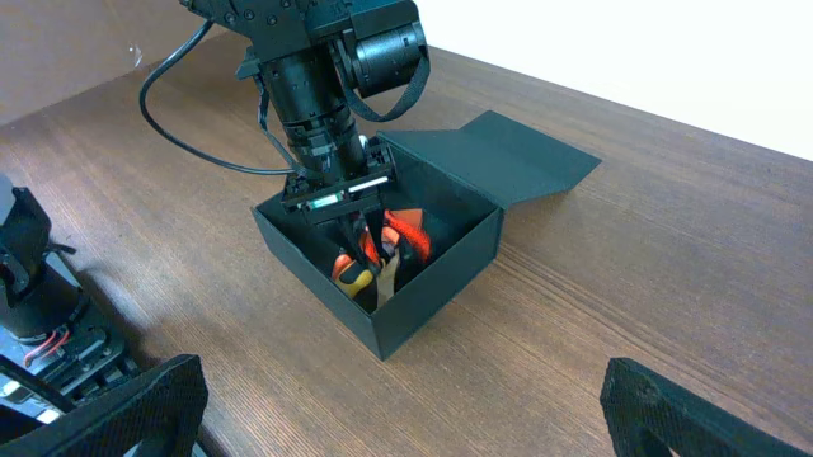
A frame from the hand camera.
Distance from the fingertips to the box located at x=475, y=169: 17 inches.
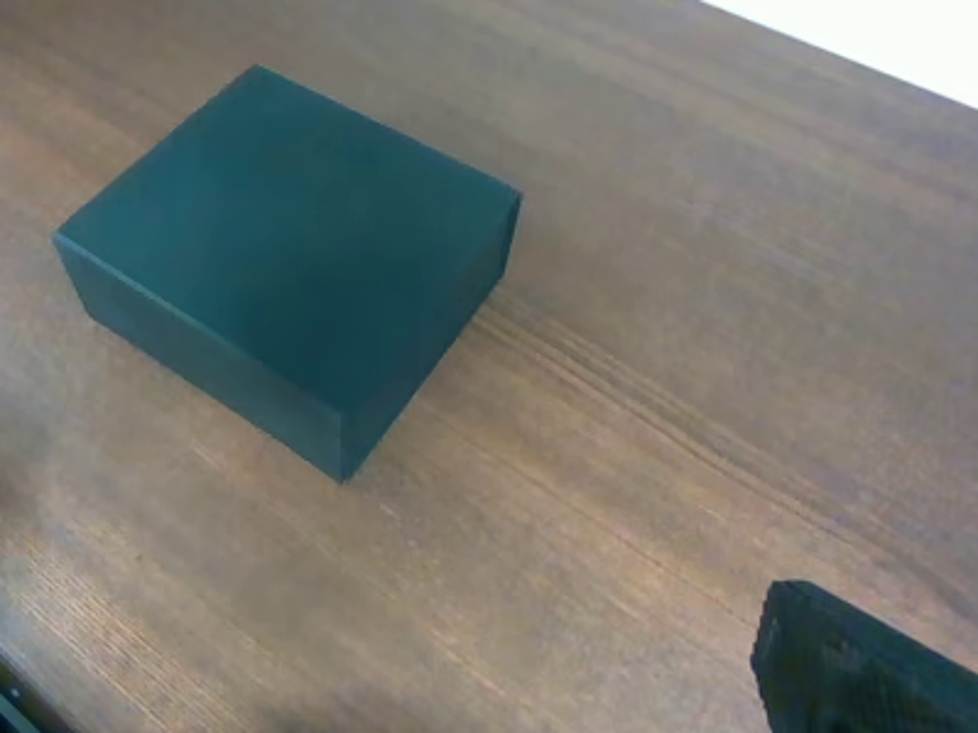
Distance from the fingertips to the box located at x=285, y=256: 14 inches.
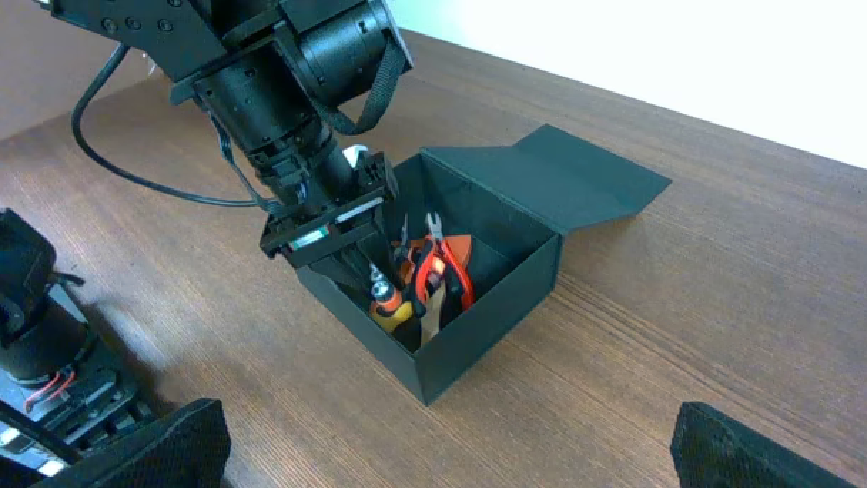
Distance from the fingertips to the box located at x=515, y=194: 15 inches.
